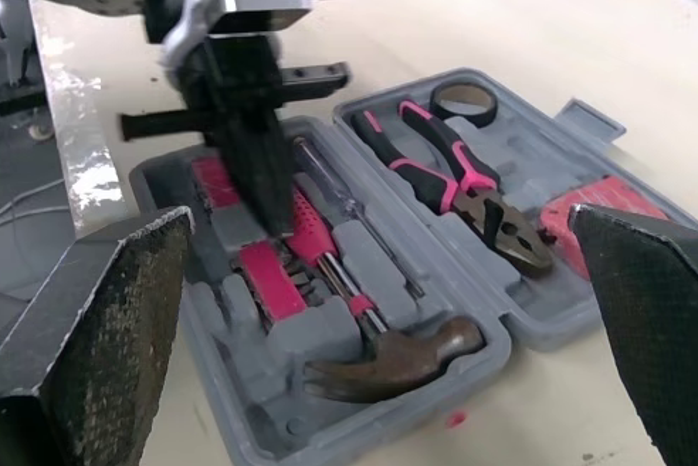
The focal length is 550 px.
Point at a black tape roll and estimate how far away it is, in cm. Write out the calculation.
Location: (468, 104)
Edges: (431, 94), (496, 110)
Size in pixels = sqrt((496 - 431)**2 + (110 - 94)**2) = 67 px
True size ~ 4.3 cm
Distance from the camera = focal length * true size / size in pixels = 550 * 4.3 / 67 = 35.3 cm
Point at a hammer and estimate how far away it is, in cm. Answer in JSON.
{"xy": [392, 358], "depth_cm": 21.9}
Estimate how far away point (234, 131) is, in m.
0.28
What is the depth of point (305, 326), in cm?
23.4
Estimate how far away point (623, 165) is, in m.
0.36
